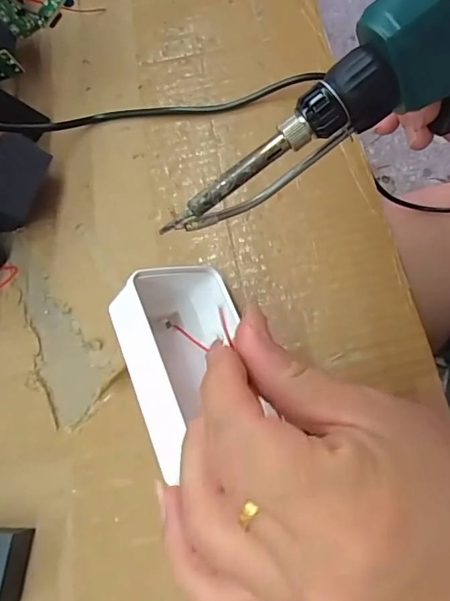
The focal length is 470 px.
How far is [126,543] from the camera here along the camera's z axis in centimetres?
24.5

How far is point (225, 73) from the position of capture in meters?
0.297

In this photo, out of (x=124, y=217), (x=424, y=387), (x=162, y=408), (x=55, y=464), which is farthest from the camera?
(x=124, y=217)

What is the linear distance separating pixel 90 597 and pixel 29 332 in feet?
0.411

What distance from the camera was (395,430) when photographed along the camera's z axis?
14.9 centimetres

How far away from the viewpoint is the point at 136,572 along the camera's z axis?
0.242 metres

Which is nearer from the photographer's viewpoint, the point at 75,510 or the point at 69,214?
the point at 75,510

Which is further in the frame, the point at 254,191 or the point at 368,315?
the point at 254,191

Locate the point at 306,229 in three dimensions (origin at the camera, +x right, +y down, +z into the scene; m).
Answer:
(0.047, -0.040, 0.260)

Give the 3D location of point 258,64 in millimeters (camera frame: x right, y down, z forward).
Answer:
(22, -160, 295)

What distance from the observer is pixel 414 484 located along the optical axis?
0.135 metres

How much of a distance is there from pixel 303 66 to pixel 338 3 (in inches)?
49.21

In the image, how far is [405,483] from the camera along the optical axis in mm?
134

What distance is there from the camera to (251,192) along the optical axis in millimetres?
275

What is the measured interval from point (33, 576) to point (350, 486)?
18.1 centimetres

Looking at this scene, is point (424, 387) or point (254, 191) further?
point (254, 191)

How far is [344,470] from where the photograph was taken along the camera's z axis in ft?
0.432

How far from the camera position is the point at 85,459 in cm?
25.7

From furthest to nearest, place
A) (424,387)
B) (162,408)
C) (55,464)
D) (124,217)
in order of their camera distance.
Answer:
(124,217) > (55,464) > (424,387) > (162,408)

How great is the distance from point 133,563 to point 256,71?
10.84 inches

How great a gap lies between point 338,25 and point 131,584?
4.591 feet

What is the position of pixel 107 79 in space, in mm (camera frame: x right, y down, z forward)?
(-81, -153, 314)

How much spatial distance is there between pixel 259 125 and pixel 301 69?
48 millimetres
